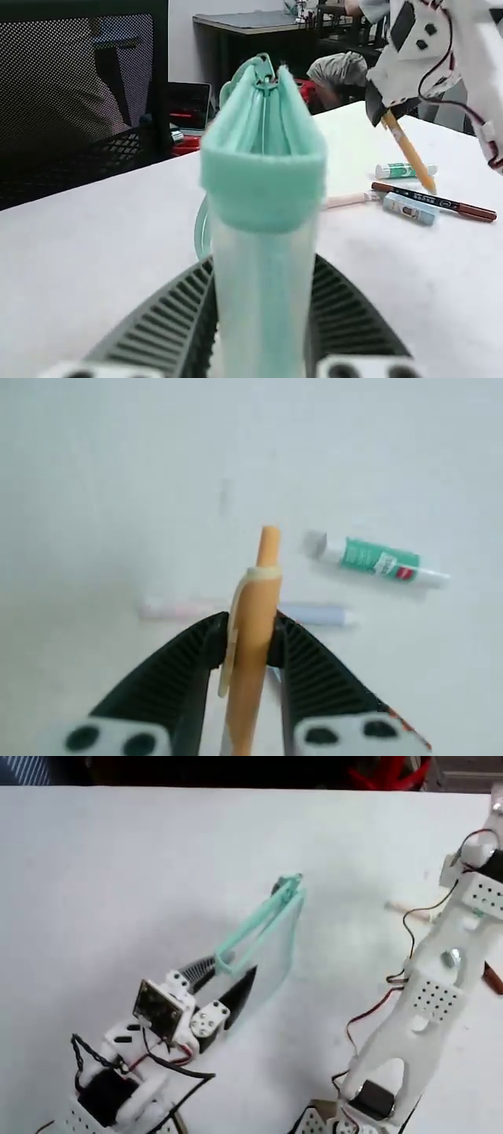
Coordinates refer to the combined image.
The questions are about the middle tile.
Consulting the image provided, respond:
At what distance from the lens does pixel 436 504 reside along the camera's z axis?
0.263 m

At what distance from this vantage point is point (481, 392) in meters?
0.278

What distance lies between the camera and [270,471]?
25.3cm

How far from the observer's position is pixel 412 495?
26.2 centimetres

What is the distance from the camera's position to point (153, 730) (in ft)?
0.257

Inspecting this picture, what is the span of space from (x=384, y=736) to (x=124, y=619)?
0.195m

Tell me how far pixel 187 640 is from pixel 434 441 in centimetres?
24.6

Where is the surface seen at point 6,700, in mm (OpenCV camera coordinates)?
(-160, 84, 222)

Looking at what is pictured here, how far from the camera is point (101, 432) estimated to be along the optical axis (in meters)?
0.241

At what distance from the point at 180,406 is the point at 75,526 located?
0.108m

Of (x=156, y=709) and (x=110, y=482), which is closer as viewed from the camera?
(x=156, y=709)

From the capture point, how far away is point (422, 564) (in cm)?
25.8

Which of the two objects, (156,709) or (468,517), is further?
(468,517)

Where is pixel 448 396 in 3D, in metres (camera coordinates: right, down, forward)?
(0.144, -0.130, 0.271)

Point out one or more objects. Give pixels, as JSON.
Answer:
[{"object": "orange pen", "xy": [267, 559]}]

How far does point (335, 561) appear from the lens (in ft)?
0.828

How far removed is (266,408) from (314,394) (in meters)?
0.037

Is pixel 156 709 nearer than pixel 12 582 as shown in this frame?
Yes
